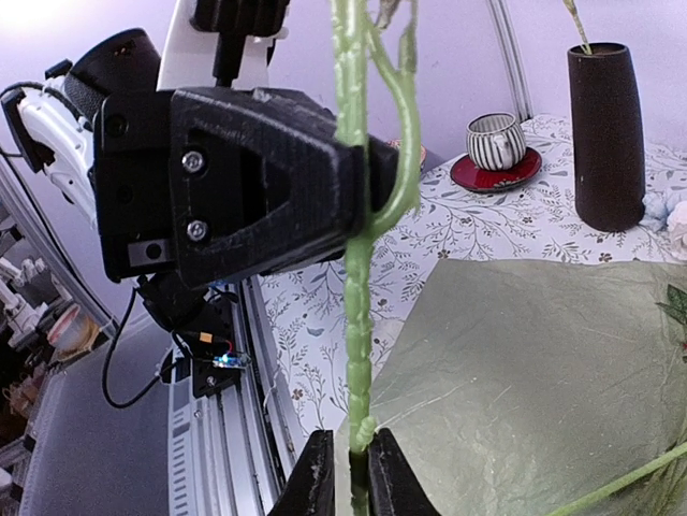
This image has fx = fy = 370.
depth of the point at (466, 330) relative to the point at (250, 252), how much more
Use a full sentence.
Measured from the camera, the point at (466, 330) sits behind the point at (250, 252) by 256 millimetres.

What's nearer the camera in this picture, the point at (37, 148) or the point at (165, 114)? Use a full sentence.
Checking the point at (37, 148) against the point at (165, 114), the one with less depth is the point at (165, 114).

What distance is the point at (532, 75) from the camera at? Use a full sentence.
Along the camera's viewing axis, the point at (532, 75) is 663 millimetres out.

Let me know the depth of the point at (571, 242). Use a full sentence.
The point at (571, 242) sits 383 millimetres from the camera.

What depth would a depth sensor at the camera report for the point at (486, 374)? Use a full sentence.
Relative to the camera, the point at (486, 374) sits at a depth of 292 millimetres.

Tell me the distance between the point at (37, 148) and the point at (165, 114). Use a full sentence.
From the point at (37, 148) to the point at (165, 114) it is 358 millimetres.

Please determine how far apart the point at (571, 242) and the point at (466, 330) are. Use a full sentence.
The distance of the point at (571, 242) from the point at (466, 330) is about 183 millimetres.

